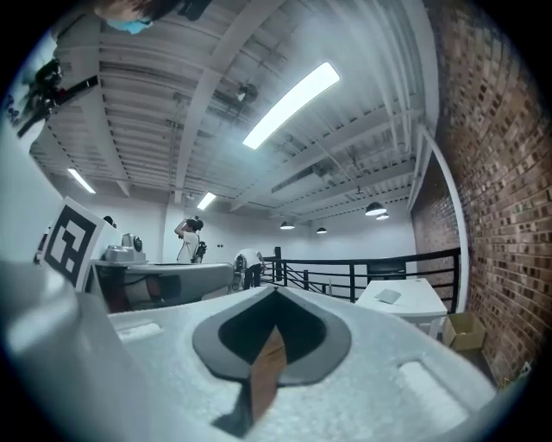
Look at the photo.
Input: Straight-line distance, the spot at <388, 296> to the spot at <320, 255>?
Output: About 6.08 meters.
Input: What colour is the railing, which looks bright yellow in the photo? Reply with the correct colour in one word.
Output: Black
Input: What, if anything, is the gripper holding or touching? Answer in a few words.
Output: Nothing clearly visible
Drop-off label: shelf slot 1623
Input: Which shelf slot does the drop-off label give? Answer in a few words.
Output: Shelf slot 1623
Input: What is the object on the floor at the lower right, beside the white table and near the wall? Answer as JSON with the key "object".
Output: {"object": "cardboard box"}
